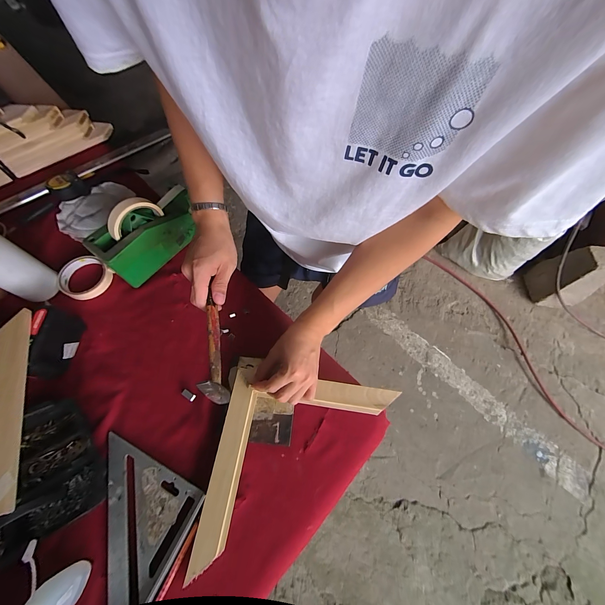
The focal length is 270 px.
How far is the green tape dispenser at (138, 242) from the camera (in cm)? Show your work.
Edges: (108, 268), (186, 190)
Actual span ≈ 20.7 cm
Span in the image = √((186 - 108)² + (268 - 190)²) = 110 px
Depth = focal length × actual span / span in the image = 270 × 20.7 / 110 = 50.8 cm
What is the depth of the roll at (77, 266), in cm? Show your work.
Edges: (57, 278), (113, 278)
Actual span ≈ 10.8 cm
Span in the image = 113 - 57 = 56 px
Depth = focal length × actual span / span in the image = 270 × 10.8 / 56 = 52.1 cm
